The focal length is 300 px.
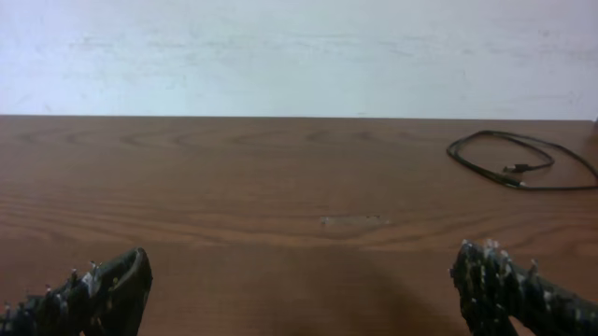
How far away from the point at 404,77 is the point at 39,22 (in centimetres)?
67.2

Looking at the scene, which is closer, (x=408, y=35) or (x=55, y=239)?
(x=55, y=239)

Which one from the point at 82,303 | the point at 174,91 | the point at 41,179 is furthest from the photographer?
the point at 174,91

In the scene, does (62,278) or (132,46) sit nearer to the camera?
(62,278)

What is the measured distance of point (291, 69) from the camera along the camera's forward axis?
567mm

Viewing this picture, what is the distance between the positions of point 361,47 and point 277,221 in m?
0.36

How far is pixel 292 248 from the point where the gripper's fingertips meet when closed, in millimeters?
233

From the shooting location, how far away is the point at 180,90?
596 mm

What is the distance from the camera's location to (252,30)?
534mm

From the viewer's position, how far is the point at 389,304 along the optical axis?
0.27 meters

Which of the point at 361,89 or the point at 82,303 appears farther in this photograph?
the point at 361,89

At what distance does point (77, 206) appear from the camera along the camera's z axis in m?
0.38

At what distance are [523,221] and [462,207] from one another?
66 mm

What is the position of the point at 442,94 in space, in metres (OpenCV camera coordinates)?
(0.282, -0.138, 0.582)

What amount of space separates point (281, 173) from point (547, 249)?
323 mm

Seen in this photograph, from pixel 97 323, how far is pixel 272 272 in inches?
9.21

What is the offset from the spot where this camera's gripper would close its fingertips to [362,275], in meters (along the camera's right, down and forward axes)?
(0.064, 0.071, 0.197)

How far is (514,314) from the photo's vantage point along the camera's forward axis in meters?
0.07

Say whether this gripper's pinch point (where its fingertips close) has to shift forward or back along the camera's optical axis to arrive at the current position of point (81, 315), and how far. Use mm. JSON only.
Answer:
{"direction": "back", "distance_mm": 29}

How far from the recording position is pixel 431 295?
0.27 meters

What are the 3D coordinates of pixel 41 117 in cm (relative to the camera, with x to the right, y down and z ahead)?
(-53.5, -10.3, 63.0)

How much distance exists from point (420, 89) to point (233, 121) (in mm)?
368

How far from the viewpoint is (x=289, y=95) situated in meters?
0.59

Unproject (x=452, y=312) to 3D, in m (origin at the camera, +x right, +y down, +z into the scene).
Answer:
(0.135, 0.126, 0.259)

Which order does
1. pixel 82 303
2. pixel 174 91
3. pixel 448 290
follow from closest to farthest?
1. pixel 82 303
2. pixel 448 290
3. pixel 174 91

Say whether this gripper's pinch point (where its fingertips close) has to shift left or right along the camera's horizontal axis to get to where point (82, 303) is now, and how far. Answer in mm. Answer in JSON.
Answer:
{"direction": "left", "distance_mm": 47}

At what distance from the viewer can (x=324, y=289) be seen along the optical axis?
27.9 centimetres
